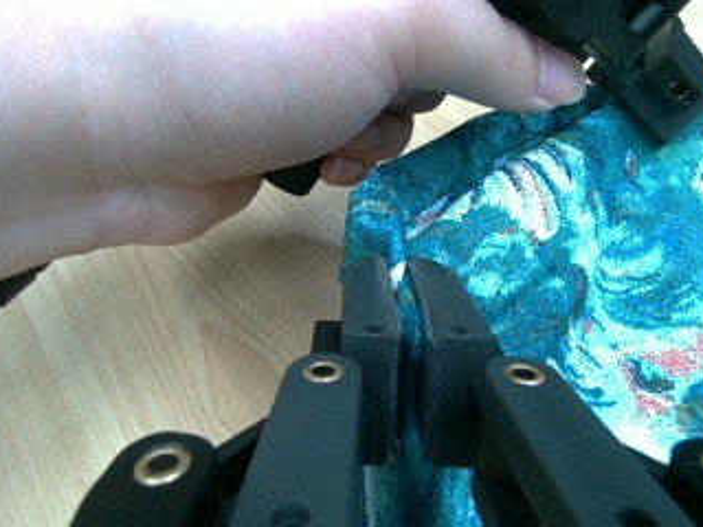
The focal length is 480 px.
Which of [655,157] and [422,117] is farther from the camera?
[422,117]

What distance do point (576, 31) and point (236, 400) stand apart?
0.458 ft

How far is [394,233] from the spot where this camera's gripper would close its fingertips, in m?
0.014

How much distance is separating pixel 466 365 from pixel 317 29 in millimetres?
68

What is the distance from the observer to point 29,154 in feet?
0.305

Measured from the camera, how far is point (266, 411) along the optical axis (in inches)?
5.90

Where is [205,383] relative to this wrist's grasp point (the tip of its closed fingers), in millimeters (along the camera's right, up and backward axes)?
(-56, -32, -42)

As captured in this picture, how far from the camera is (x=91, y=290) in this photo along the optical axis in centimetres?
17.4

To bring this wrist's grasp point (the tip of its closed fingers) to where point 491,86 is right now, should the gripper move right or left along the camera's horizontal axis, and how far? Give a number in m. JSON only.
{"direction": "right", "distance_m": 0.025}

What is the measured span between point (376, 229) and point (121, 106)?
0.061 metres

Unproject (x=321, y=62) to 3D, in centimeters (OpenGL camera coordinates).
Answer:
(-0.6, 4.0, -9.5)

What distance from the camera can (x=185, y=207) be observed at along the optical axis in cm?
12.0

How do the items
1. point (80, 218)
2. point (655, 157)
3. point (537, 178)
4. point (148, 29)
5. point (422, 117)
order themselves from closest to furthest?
point (148, 29) → point (80, 218) → point (537, 178) → point (655, 157) → point (422, 117)

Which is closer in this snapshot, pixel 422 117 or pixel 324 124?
pixel 324 124

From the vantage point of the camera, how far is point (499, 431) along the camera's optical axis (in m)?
0.062

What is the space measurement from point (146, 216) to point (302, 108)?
49 mm

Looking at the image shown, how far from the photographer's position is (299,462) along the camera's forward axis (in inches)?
2.06

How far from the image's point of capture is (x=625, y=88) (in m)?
0.155

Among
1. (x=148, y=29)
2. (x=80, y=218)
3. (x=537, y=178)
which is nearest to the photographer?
(x=148, y=29)

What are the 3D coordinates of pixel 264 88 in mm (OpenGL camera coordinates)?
(-18, 35, -96)

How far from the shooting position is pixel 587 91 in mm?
166

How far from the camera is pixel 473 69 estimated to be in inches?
4.38

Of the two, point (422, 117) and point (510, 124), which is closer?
point (510, 124)

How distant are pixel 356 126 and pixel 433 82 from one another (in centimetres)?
2.1

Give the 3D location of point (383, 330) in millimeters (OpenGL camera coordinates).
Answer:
(5, -11, -76)

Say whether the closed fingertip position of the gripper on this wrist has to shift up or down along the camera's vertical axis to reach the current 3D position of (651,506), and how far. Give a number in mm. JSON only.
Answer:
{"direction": "down", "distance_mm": 17}

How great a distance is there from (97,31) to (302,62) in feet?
0.127
